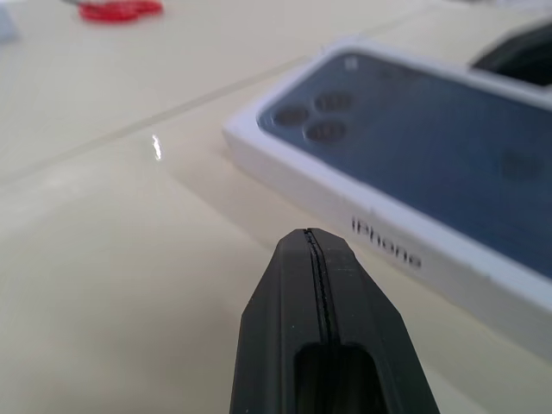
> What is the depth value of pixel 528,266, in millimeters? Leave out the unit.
94
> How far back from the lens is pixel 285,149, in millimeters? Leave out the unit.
131
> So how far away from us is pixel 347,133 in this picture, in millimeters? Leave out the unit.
133
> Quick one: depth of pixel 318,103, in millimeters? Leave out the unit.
144
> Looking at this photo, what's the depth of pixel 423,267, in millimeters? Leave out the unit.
109
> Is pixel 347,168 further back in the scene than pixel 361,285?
Yep
